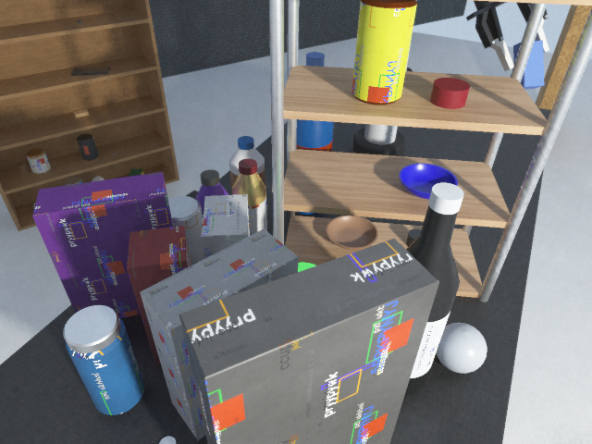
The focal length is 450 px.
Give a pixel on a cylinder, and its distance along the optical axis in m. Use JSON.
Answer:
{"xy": [450, 92], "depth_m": 0.568}

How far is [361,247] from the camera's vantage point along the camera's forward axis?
77.8 cm

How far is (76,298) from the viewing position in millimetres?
639

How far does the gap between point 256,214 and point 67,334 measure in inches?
14.10

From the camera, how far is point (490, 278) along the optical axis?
0.695 meters

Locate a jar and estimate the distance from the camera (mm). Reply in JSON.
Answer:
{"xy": [104, 359], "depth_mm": 498}

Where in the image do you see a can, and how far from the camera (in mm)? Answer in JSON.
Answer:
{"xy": [382, 50], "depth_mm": 539}

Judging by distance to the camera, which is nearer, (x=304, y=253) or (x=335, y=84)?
(x=335, y=84)

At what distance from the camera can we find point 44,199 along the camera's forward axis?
0.570 metres

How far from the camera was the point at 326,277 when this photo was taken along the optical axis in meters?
0.335

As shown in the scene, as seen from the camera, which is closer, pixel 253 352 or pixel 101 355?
pixel 253 352

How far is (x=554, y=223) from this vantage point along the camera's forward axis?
7.293 ft

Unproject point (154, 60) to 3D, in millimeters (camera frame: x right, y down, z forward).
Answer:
(-643, -735, 2061)

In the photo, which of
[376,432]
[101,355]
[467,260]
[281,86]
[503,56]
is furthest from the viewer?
[467,260]

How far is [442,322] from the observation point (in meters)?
0.514

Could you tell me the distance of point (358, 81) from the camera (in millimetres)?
578

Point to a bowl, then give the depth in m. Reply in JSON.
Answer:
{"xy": [351, 232], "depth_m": 0.833}

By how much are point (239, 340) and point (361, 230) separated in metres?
0.573

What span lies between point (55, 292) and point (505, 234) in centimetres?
174.5

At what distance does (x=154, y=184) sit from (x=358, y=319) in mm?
387

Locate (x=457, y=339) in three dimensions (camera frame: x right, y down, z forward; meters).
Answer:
(0.211, 0.154, 0.592)
